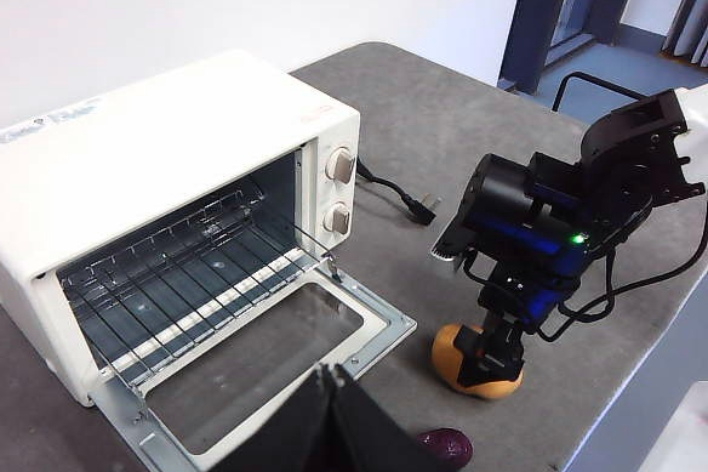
How distant is the purple aubergine at pixel (447, 443) from the gripper fingertips? Answer in cm.
Answer:
Around 40.6 cm to the purple aubergine at pixel (447, 443).
